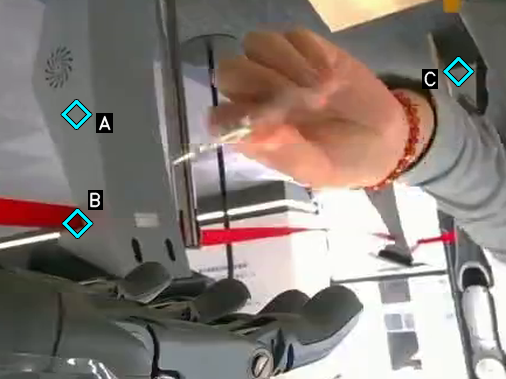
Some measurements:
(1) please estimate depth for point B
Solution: 99.3 cm
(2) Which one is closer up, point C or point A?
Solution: point A
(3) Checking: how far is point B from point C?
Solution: 231.0 cm
